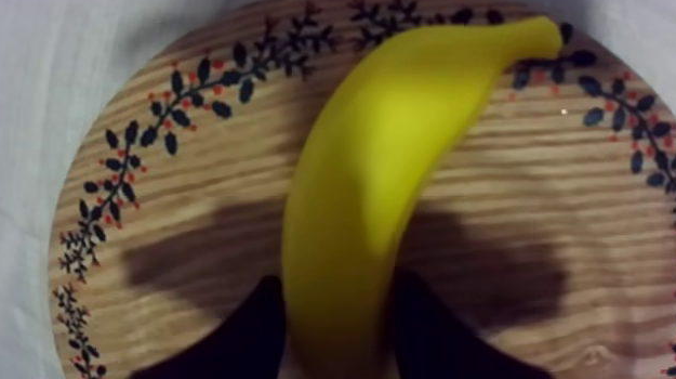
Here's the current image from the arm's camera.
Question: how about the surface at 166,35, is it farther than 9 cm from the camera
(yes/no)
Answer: Yes.

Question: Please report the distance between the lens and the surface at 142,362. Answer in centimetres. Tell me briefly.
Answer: It's roughly 16.0 cm from the lens.

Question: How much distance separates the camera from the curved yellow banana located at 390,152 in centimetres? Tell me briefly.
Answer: I'd estimate 9.7 cm.

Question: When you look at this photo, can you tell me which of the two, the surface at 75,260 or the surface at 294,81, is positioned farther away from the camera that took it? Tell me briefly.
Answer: The farther one is the surface at 75,260.

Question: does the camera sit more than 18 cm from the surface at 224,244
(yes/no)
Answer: No.

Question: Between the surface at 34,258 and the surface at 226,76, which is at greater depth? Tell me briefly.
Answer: The surface at 34,258 sits farther back.

